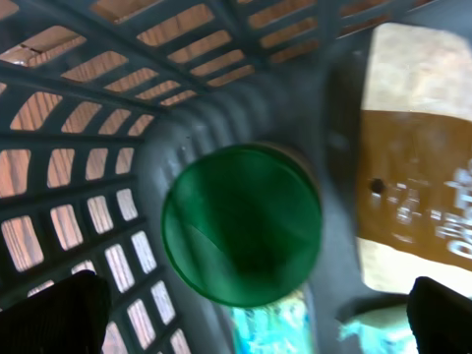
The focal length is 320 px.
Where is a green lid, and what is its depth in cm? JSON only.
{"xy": [242, 221], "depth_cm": 12.4}
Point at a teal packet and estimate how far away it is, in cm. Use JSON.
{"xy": [270, 327], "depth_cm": 19.0}
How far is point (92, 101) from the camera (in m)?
0.141
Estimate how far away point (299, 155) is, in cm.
20.0
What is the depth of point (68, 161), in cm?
15.4
